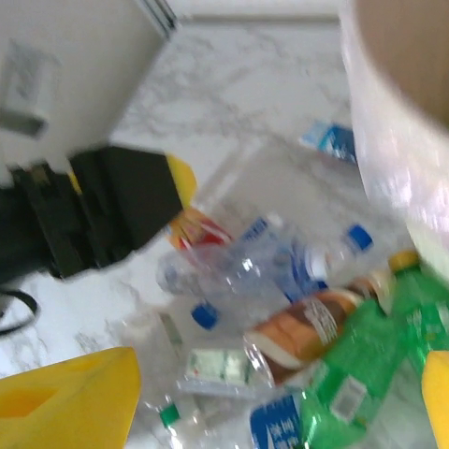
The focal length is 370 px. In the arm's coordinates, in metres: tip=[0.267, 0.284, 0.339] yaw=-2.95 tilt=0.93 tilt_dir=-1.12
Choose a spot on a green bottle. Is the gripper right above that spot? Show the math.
Green bottle: at (342, 398)
Where the gripper would land: (379, 395)
Offset right in the image ≈ -0.027 m
Offset up in the image ≈ -0.002 m
Image right, in the arm's axes = (cos(yaw), sin(yaw)) = (cos(-2.95), sin(-2.95)) = (-0.982, -0.190)
Image up, in the arm's axes = (-sin(yaw), cos(yaw)) = (0.190, -0.982)
Move = offset right × image right + offset up × image up = -0.027 × (-0.982, -0.190) + (-0.002) × (0.190, -0.982) = (0.026, 0.007) m
Goal = tip + move = (0.267, 0.284) + (0.026, 0.007) = (0.293, 0.291) m
Distance to move = √(0.026² + 0.007²) = 0.027 m
Lined up (within 0.02 m)? 0.027 ≥ 0.02, so no
